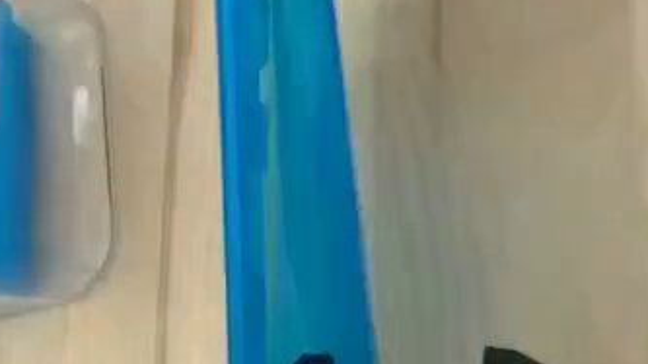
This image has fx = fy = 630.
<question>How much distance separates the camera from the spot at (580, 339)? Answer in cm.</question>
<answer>19.6 cm</answer>
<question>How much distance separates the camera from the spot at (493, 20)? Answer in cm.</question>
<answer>23.7 cm</answer>
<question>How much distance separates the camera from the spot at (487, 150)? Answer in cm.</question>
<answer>22.4 cm</answer>
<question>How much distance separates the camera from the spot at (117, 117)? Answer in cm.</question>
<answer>28.7 cm</answer>
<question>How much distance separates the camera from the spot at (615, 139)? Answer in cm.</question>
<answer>21.0 cm</answer>
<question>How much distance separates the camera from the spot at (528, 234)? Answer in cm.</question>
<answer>21.1 cm</answer>
